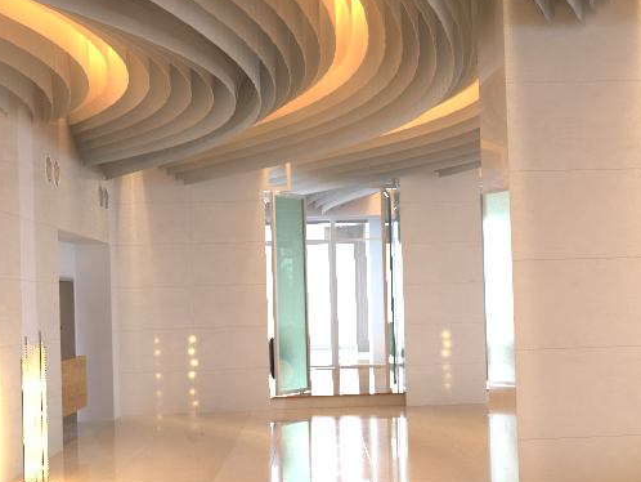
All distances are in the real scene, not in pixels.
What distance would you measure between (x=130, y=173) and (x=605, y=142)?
9357 millimetres

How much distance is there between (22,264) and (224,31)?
4.52 metres

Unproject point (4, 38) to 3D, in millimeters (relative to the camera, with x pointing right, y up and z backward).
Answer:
(-2542, 1633, -9475)

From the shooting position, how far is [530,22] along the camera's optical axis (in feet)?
26.3

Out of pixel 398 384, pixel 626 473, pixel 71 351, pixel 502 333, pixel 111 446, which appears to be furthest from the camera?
pixel 398 384

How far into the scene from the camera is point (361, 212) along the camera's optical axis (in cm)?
2473

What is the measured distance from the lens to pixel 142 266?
17757 millimetres

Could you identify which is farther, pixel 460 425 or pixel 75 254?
pixel 75 254

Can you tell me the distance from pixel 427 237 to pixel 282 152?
337 cm

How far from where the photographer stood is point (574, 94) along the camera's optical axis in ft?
26.2

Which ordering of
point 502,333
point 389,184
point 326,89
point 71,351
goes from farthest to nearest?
point 389,184, point 71,351, point 326,89, point 502,333

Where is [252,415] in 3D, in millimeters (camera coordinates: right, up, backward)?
(-990, -2575, -16870)

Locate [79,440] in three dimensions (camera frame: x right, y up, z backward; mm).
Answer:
(-3023, -2504, -14518)

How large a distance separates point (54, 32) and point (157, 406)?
28.8ft

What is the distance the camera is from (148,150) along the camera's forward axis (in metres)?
14.0

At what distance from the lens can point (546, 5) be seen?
771cm

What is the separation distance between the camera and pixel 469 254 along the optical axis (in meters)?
17.5

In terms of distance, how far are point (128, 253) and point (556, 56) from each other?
10910 millimetres

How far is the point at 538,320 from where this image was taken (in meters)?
7.89

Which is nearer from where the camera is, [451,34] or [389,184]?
[451,34]

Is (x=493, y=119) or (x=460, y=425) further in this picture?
(x=460, y=425)

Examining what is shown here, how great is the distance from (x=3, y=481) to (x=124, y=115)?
4653 mm

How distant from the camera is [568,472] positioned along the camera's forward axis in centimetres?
784
